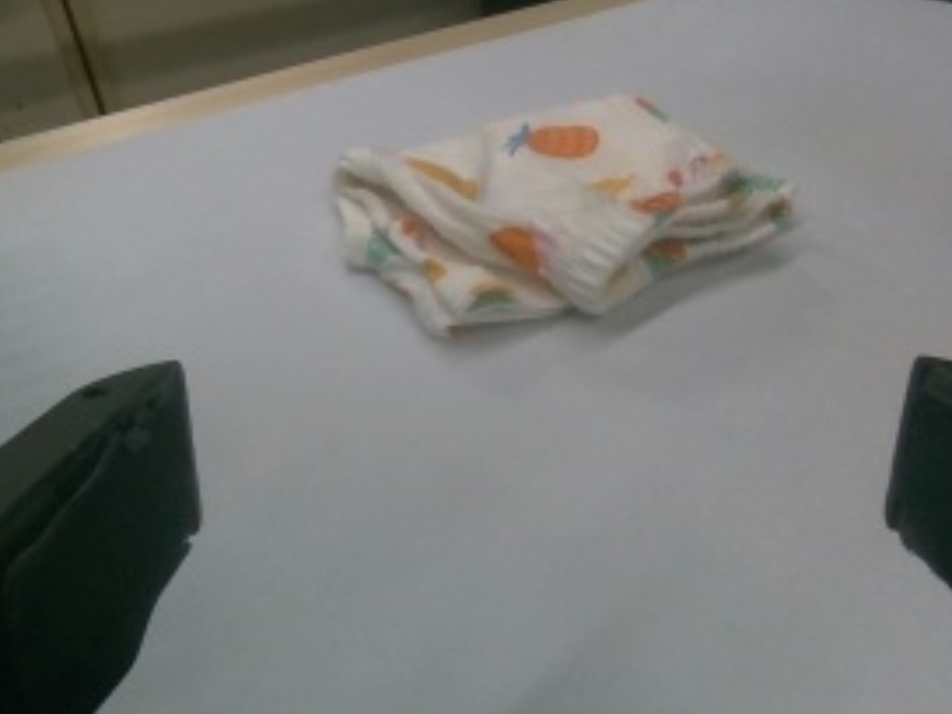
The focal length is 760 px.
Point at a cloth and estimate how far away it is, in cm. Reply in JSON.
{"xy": [519, 222], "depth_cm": 24.9}
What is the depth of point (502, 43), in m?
0.483
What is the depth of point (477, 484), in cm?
20.1
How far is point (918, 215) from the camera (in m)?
0.302
